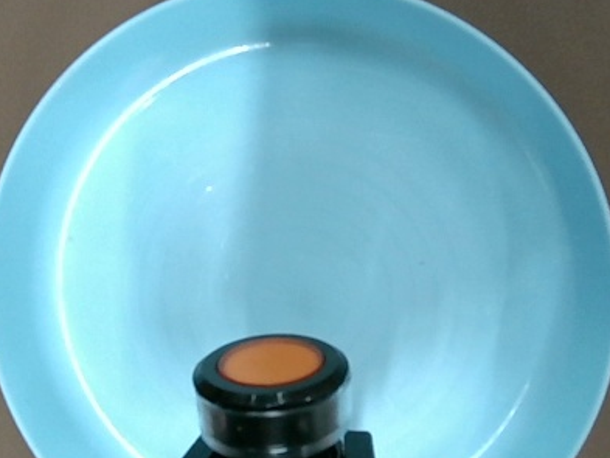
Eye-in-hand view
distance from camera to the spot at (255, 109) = 179 mm.
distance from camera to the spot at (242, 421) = 116 mm.
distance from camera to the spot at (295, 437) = 117 mm.
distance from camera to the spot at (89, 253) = 190 mm.
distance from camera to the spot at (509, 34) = 179 mm.
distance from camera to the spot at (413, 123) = 175 mm.
